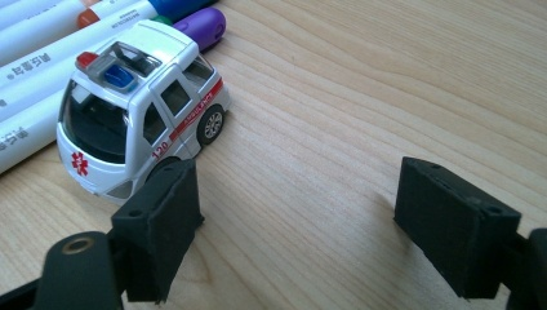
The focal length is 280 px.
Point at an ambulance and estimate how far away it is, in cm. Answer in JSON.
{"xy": [138, 102], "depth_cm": 8.5}
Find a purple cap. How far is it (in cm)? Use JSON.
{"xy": [203, 26], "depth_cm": 13.9}
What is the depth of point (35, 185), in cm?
11.0
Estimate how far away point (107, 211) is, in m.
0.11
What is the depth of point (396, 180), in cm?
11.2
